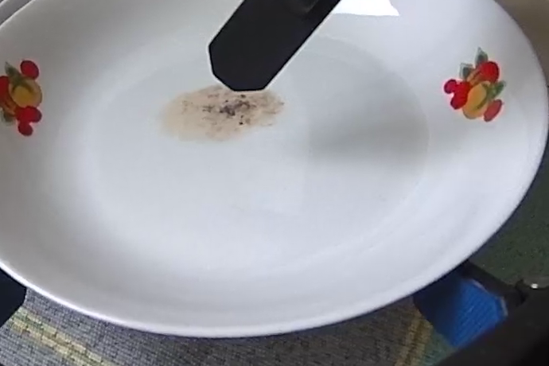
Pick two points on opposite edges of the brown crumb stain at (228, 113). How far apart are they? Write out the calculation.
Physical size ~ 3.9 cm
Opposite edges: (162, 113), (280, 113)
Size in the image = 280 - 162 = 118 px
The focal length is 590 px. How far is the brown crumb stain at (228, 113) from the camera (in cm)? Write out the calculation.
Distance from the camera = focal length * physical size / size in the image = 590 * 3.9 / 118 = 19.5 cm
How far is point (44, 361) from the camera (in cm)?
16.2
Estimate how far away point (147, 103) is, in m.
0.20
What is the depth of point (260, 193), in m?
0.17
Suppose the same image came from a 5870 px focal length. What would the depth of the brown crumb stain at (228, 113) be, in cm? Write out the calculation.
Distance from the camera = focal length * physical size / size in the image = 5870 * 3.9 / 118 = 194.0 cm
